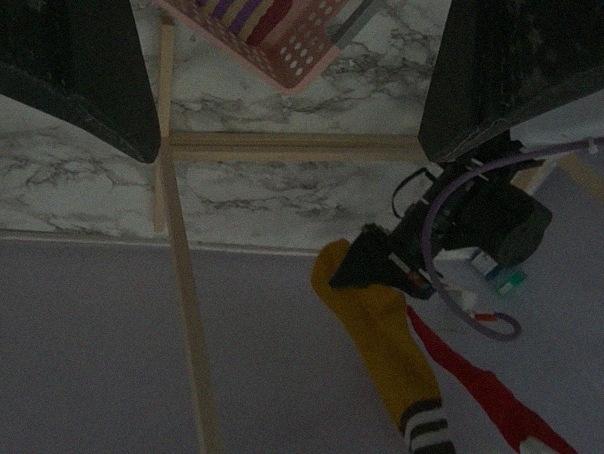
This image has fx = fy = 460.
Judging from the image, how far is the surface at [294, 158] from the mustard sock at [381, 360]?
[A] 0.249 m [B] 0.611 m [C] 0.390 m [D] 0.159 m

[A]

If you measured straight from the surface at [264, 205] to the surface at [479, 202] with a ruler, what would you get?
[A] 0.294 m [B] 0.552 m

[A]

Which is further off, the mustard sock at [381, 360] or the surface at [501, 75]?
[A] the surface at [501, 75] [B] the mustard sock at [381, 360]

[B]

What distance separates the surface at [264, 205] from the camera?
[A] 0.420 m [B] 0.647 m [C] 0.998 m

[B]

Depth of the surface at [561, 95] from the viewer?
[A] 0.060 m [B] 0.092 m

[B]

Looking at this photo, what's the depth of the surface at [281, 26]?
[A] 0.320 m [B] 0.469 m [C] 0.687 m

[B]

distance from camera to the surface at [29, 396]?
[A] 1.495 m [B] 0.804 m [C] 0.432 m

[C]

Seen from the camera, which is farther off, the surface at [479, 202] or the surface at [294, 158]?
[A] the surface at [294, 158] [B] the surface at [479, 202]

[A]

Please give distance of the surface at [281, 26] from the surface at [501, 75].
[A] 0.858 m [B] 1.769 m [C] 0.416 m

[C]

